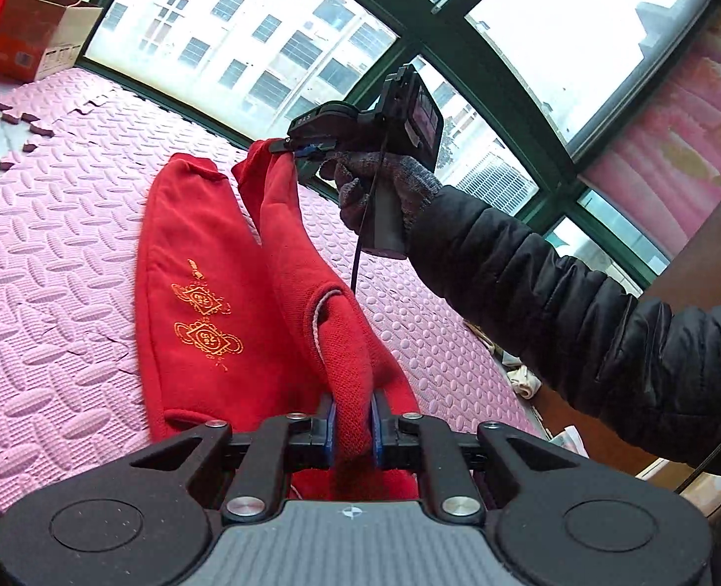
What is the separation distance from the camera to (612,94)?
0.78 metres

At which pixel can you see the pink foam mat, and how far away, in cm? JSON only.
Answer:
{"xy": [45, 270], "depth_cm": 19.4}

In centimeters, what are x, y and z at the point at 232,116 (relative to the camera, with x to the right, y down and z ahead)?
(-26.7, -37.6, 68.2)

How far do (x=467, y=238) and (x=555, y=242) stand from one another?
1.10 metres

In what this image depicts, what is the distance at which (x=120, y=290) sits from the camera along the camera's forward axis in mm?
240

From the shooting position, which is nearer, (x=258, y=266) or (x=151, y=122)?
(x=258, y=266)

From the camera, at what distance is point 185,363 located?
224 mm

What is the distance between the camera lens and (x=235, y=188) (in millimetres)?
508

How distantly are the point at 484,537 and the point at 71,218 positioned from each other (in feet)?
1.17

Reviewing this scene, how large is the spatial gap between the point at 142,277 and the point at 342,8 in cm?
66.6

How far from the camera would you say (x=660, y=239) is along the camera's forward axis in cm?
67.9

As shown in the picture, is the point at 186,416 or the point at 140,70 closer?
the point at 186,416

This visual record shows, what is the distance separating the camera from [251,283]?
13.83 inches

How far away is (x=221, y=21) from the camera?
540 millimetres

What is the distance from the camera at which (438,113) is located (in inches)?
14.01

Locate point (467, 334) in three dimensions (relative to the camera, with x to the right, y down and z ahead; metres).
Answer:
(0.227, 0.087, 0.758)

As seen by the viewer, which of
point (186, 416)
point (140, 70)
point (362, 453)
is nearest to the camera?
point (362, 453)

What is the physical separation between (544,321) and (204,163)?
17.79 inches
